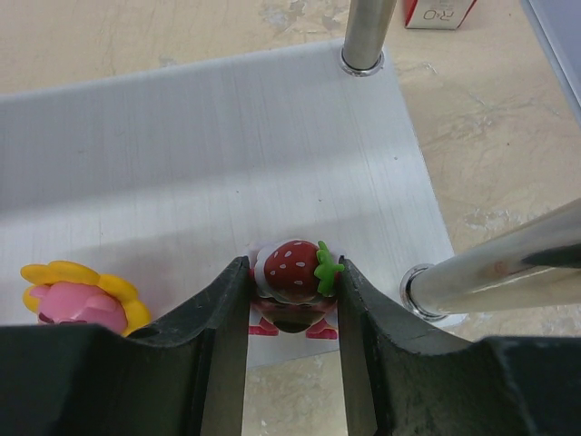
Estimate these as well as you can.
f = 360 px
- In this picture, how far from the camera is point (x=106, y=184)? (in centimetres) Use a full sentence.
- Point (x=106, y=184) sits 21.6 cm from the camera.
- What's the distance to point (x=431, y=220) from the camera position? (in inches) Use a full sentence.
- The distance from the camera to point (x=431, y=220) is 8.2 in.
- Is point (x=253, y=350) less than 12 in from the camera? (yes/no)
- Yes.
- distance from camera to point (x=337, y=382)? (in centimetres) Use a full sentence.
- The distance between the lens and point (x=337, y=382) is 24.5 cm.
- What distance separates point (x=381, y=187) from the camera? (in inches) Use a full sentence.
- In camera coordinates, point (x=381, y=187) has a depth of 8.4 in.
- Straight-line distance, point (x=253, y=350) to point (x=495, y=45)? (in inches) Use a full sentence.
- The estimated distance from point (x=495, y=45) to point (x=253, y=350) is 13.4 in.
